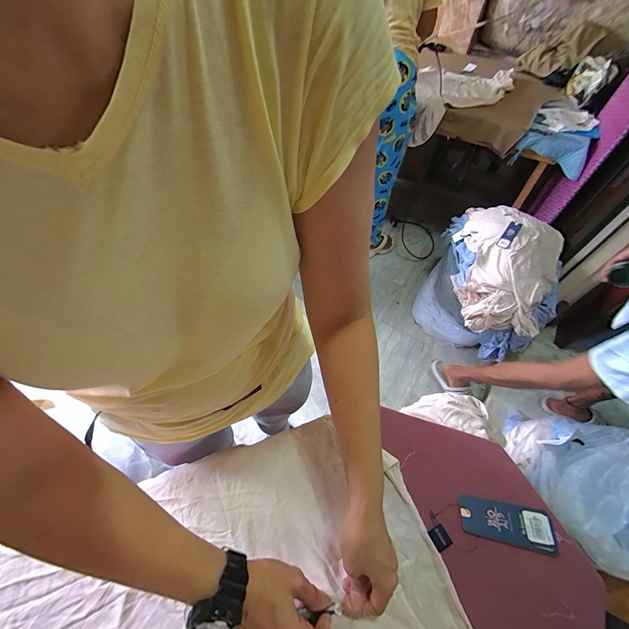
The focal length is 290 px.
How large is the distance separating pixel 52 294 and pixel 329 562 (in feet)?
1.421

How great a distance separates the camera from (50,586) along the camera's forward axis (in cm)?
36.7

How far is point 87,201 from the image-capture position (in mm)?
155

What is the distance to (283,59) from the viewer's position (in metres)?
0.164

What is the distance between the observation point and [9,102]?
0.125 metres

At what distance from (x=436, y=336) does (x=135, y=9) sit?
1583 millimetres

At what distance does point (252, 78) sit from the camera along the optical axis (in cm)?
16.3

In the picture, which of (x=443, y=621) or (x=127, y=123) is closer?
(x=127, y=123)

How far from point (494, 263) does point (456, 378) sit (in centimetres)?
51.6

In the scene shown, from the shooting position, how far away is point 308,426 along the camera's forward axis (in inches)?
19.24

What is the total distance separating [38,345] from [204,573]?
262 mm

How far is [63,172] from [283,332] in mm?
281

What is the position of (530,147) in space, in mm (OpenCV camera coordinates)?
(920, -710, 1218)

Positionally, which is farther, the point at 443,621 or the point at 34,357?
the point at 443,621

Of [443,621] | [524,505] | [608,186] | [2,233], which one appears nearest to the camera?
[2,233]

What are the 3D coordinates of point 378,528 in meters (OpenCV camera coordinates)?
(0.072, 0.239, 0.321)

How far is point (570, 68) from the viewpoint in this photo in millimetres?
1366

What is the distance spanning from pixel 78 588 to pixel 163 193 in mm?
510

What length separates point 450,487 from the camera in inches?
17.03

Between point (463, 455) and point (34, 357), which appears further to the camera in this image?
point (463, 455)

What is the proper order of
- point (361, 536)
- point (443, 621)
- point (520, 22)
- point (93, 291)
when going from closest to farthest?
1. point (93, 291)
2. point (361, 536)
3. point (443, 621)
4. point (520, 22)

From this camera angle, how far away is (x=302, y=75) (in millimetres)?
171

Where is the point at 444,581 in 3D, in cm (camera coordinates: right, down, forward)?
(16.5, 33.8, 36.3)
